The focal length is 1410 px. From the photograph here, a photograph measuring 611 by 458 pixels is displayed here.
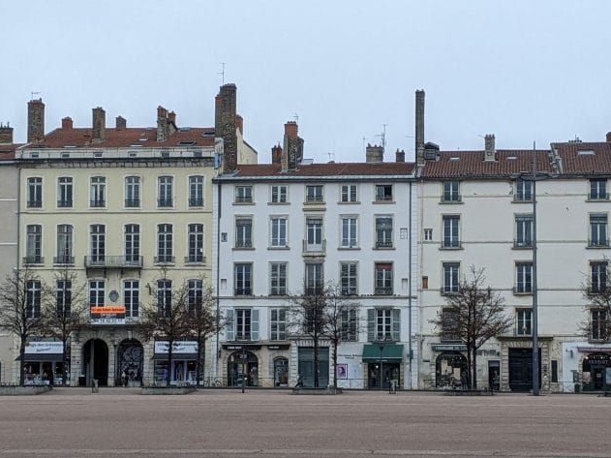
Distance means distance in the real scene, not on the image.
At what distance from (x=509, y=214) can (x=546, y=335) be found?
7.11 m

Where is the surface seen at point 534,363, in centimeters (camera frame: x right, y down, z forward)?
(1040, 610, 6380)

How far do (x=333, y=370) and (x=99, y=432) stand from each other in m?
46.5

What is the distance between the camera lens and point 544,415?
39.5 m

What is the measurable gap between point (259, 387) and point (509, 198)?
1766cm

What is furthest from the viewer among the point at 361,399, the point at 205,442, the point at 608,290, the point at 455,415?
the point at 608,290

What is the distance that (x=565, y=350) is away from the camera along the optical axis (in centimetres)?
7846

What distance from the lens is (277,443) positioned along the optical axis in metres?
30.5

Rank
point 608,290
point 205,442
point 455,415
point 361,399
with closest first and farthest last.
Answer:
point 205,442 < point 455,415 < point 361,399 < point 608,290

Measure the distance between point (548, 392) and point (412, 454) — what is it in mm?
47218

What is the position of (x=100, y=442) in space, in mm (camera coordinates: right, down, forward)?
(-4499, 4692, 31070)

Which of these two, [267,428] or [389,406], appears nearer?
[267,428]

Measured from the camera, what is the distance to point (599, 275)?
78.5 metres

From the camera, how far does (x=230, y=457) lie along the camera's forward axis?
91.2ft

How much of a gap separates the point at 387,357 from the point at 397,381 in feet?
4.64

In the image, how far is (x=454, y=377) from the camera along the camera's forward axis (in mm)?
79404

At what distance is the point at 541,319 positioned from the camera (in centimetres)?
7936

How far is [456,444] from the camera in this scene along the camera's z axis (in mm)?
30205

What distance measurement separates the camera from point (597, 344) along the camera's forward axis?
78.0m

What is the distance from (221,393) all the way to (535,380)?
47.4ft

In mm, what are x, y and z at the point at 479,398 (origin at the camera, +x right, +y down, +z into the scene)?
(6905, 6714, 55837)

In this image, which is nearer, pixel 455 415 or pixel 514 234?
pixel 455 415

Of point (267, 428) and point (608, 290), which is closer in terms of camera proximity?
point (267, 428)
